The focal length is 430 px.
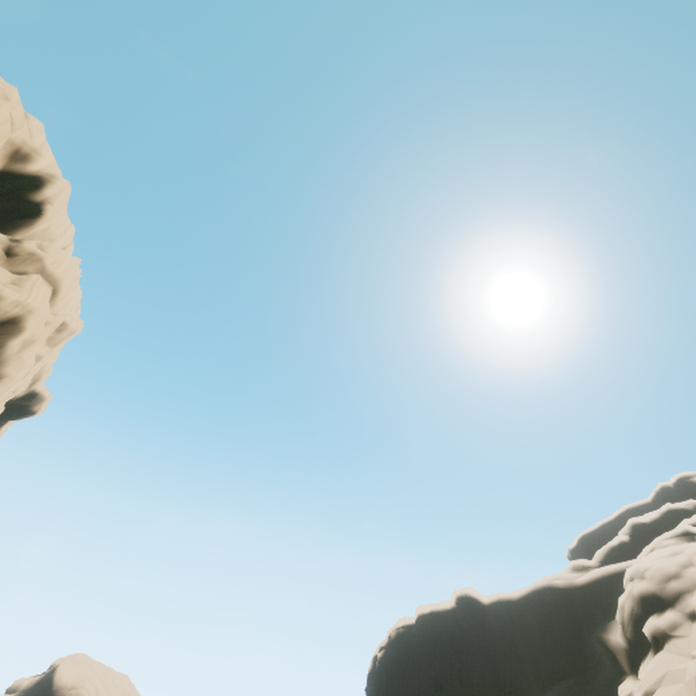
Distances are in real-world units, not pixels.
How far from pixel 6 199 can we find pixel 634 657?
44.6 metres

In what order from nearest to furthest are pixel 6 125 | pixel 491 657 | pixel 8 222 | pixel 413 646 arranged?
pixel 6 125, pixel 8 222, pixel 491 657, pixel 413 646

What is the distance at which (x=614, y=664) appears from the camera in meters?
24.4

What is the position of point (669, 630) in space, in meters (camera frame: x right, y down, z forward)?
(15.83, 13.92, 21.50)

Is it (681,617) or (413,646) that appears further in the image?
(413,646)

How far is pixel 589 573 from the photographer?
106 ft

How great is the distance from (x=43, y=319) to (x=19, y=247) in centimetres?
423

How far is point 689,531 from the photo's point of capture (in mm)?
31130

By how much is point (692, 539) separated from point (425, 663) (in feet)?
73.5

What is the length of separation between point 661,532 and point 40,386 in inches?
2148

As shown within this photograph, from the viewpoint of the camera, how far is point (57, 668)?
7536 cm

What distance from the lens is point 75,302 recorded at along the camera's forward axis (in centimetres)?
3213

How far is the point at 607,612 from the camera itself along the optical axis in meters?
29.0

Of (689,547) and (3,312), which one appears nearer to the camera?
(3,312)

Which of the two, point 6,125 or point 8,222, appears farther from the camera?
point 8,222

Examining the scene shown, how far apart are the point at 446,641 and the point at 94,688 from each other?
71583 mm

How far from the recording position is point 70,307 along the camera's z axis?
30.1 meters

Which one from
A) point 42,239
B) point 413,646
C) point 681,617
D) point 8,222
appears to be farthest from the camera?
point 413,646

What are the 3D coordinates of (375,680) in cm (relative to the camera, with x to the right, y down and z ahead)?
(239, 2943, 3843)

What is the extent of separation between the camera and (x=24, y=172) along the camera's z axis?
2581cm

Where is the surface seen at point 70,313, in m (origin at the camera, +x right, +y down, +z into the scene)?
(-19.42, -2.42, 29.82)

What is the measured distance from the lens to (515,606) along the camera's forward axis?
1319 inches

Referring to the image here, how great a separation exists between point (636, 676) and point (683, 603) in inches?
172
